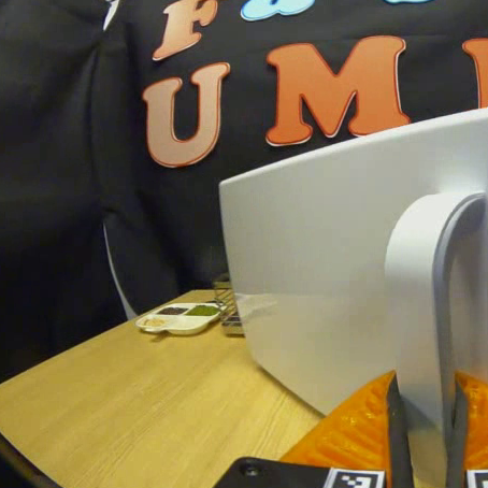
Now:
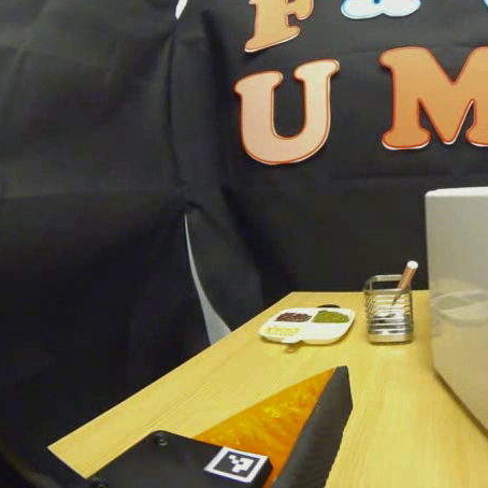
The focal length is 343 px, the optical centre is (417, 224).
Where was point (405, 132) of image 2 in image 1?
[288, 128]
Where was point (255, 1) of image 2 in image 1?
[168, 10]
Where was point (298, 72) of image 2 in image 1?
[194, 77]
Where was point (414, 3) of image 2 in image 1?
[308, 0]
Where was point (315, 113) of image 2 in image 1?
[208, 115]
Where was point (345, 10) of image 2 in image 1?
[244, 12]
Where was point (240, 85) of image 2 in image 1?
[146, 93]
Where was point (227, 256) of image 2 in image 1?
[142, 257]
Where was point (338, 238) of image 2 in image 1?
hidden
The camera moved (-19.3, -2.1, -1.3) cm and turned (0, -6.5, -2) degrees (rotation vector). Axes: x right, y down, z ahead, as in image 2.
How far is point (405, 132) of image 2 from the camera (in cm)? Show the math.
Match in image 1: (288, 128)
Lens distortion: too large to triangulate
Estimated depth ~ 83.7 cm
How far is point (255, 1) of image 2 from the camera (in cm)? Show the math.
Match in image 1: (168, 10)
Lens distortion: too large to triangulate
Estimated depth ~ 81.2 cm
